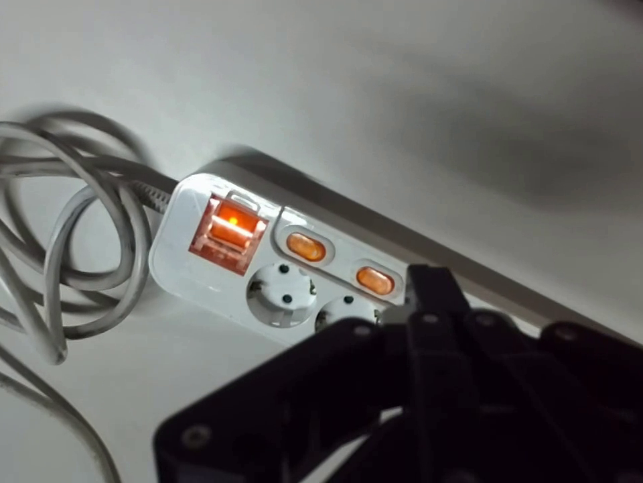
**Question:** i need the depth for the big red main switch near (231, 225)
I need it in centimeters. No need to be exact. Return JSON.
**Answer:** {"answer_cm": 26}

